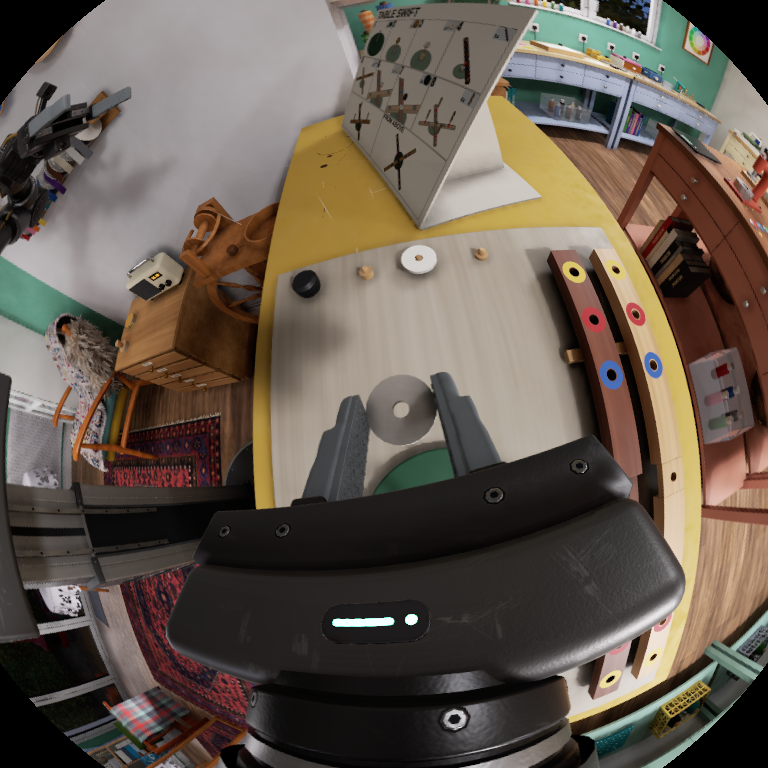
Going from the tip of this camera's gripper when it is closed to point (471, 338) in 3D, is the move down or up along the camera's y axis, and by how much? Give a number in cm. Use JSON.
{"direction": "up", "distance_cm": 5.2}

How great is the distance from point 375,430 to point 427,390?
0.035 m

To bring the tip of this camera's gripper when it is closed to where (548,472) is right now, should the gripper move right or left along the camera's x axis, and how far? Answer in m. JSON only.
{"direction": "right", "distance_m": 0.028}

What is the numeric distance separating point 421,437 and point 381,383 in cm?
3.6

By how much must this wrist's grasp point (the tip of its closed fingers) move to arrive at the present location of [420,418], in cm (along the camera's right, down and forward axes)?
(1.1, 0.9, -0.6)

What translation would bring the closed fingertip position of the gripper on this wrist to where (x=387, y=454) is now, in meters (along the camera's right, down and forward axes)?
(-0.005, 0.054, 0.099)

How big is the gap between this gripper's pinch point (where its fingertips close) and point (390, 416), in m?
0.010

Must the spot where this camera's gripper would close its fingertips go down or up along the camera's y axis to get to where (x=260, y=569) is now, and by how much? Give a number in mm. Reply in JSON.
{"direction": "down", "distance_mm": 35}

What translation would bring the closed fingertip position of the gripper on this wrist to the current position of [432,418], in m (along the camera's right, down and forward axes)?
(0.017, 0.009, -0.008)

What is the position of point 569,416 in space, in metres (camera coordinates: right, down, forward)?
(0.170, 0.030, 0.223)

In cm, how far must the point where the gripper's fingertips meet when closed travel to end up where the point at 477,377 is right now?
12.7

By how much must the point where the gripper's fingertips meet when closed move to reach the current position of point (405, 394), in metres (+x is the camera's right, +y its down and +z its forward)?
(0.003, -0.003, -0.001)

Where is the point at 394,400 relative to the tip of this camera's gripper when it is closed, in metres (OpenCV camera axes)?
(-0.002, 0.000, -0.001)

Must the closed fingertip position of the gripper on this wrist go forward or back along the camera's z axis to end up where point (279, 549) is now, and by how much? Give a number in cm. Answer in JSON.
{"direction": "back", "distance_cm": 9.6}

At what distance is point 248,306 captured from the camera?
4.298 feet

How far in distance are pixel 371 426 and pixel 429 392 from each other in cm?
3.5

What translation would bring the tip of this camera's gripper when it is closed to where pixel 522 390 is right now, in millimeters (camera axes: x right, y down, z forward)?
(118, -3, 87)

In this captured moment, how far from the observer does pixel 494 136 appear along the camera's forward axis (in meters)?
0.267

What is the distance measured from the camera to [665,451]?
0.167 m

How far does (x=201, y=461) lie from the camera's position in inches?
50.11
